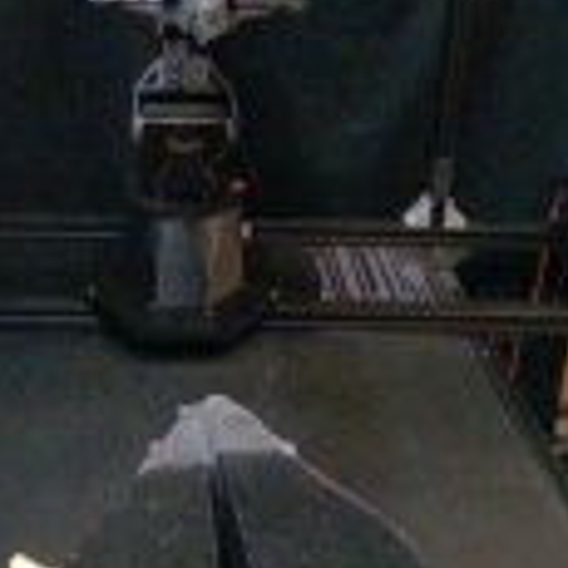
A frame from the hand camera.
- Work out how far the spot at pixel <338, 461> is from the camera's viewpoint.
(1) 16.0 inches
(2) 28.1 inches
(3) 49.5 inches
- 2
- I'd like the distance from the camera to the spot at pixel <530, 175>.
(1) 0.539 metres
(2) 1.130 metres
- 2
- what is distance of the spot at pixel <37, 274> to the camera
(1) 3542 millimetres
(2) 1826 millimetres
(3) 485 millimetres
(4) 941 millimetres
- 4
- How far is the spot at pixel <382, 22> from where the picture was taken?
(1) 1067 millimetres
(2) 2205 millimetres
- 1
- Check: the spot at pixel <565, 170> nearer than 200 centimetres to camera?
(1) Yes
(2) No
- 1
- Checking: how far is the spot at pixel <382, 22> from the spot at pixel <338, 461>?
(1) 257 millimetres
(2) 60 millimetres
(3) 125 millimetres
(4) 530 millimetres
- 4
